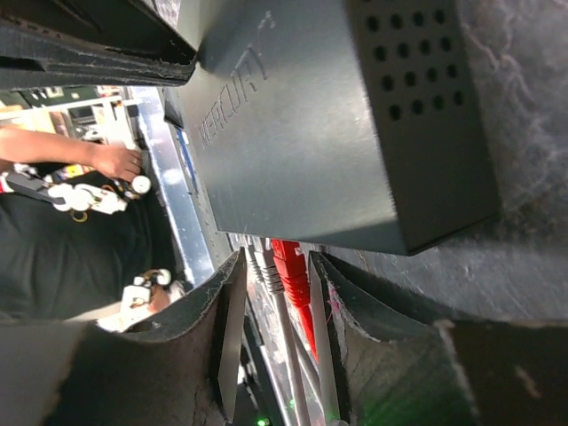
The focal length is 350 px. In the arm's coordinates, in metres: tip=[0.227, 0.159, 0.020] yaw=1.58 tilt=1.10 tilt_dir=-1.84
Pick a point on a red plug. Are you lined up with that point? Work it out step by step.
Red plug: pixel (292, 282)
Spot straight below the gripper: (277, 262)
Gap right in the image ≈ 0.012 m
Gap up in the image ≈ -0.001 m
Image right, in the arm's axes = (cos(yaw), sin(yaw)) = (cos(1.58), sin(1.58)) = (-0.009, 1.000)
Image up, in the arm's axes = (-sin(yaw), cos(yaw)) = (-1.000, -0.009)
Move = gap right · image right + gap up · image up = 0.012 · (-0.009, 1.000) + (-0.001) · (-1.000, -0.009) = (0.001, 0.012) m
Goal = tip + move = (0.227, 0.159) + (0.001, 0.012) = (0.228, 0.171) m
Length of the move = √(0.001² + 0.012²) = 0.012 m
Lined up (within 0.02 m)? 0.012 < 0.02, so yes
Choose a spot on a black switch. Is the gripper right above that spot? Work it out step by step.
Black switch: pixel (337, 134)
Spot straight below the gripper: (277, 262)
Gap right in the image ≈ 0.047 m
Gap up in the image ≈ 0.078 m
Image right, in the arm's axes = (cos(yaw), sin(yaw)) = (cos(1.58), sin(1.58)) = (-0.009, 1.000)
Image up, in the arm's axes = (-sin(yaw), cos(yaw)) = (-1.000, -0.009)
Move = gap right · image right + gap up · image up = 0.047 · (-0.009, 1.000) + 0.078 · (-1.000, -0.009) = (-0.078, 0.046) m
Goal = tip + move = (0.227, 0.159) + (-0.078, 0.046) = (0.149, 0.205) m
Length of the move = √((-0.078)² + 0.046²) = 0.091 m
Lined up (within 0.02 m)? 0.091 ≥ 0.02, so no
